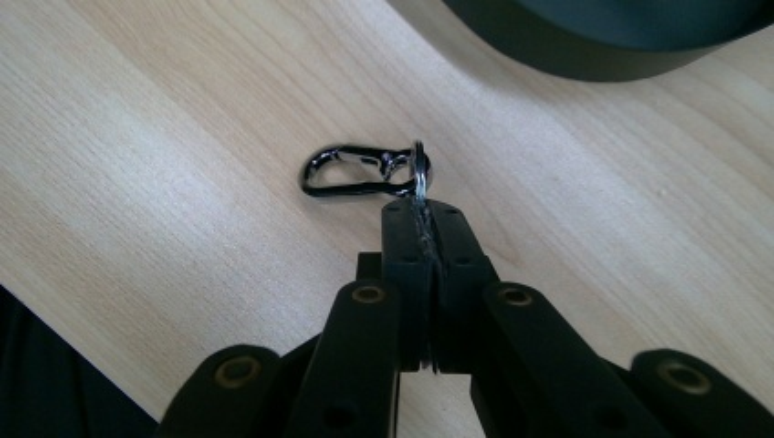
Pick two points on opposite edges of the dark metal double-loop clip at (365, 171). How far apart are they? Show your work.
True size ~ 1.7 cm
Edges: (365, 146), (365, 194)
Size in the image = 194 - 146 = 48 px
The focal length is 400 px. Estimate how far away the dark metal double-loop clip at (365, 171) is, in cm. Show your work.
Depth = focal length * true size / size in the image = 400 * 1.7 / 48 = 14.2 cm
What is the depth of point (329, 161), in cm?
14.6
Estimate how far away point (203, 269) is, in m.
0.14
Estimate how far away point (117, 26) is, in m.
0.14
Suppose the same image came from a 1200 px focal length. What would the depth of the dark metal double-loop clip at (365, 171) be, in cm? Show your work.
Depth = focal length * true size / size in the image = 1200 * 1.7 / 48 = 42.5 cm
